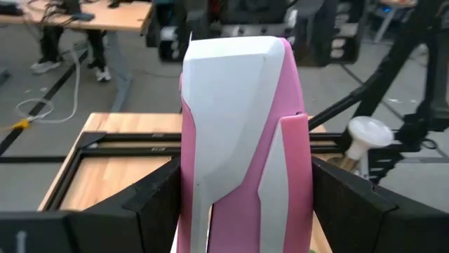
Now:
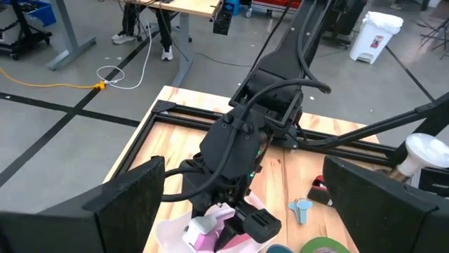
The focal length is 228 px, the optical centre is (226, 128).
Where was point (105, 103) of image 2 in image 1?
[33, 143]
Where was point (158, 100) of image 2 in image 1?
[84, 132]
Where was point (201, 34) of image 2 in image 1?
[137, 49]
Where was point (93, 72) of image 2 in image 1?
[11, 110]
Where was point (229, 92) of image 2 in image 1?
[176, 107]
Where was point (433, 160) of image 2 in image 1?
[376, 141]
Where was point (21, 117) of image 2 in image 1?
out of view
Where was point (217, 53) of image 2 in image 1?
[157, 68]
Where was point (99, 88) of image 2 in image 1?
[21, 128]
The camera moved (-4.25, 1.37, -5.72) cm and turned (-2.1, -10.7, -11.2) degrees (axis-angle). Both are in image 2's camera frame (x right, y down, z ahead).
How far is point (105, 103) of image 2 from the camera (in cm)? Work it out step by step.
Same point in image 1: (33, 143)
Lens distortion: small
With the camera's turn undone = (33, 143) rotated by (2.1, 10.7, 11.2) degrees = (98, 104)
Shift in x = 98 - 105 = -7 px, too small to triangulate
Estimated depth ≈ 198.3 cm
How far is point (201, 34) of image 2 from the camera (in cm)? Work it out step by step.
Same point in image 1: (137, 49)
Lens distortion: small
With the camera's turn undone = (137, 49) rotated by (2.1, 10.7, 11.2) degrees = (199, 32)
Shift in x = 199 - 201 = -2 px, too small to triangulate
Estimated depth ≈ 333.6 cm
